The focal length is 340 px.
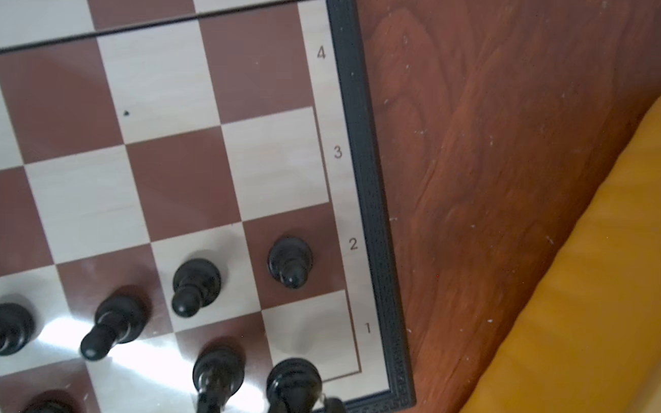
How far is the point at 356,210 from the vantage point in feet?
0.410

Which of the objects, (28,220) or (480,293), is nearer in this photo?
(28,220)

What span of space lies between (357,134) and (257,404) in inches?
3.93

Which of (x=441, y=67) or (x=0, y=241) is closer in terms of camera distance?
(x=0, y=241)

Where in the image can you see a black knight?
[217,375]

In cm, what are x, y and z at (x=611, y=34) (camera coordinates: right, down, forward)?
(11.9, -6.8, 16.0)

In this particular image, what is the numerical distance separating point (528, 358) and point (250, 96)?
0.454 feet

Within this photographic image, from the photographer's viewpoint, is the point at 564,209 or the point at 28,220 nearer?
the point at 28,220

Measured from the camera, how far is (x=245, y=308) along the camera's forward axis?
0.120 m

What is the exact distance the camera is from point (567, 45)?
0.511 ft

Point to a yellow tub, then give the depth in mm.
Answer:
[656,296], 109 mm

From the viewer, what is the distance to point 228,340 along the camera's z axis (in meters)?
0.119

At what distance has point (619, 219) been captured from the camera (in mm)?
136

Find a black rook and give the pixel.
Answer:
[295,380]

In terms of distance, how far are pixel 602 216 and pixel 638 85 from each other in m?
0.063

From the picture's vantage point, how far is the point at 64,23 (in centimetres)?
10.2

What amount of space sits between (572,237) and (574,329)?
44 millimetres

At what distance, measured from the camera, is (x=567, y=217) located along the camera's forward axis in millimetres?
162

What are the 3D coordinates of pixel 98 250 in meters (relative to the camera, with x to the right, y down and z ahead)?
(-0.078, 0.014, 0.109)

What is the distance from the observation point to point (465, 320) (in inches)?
6.13
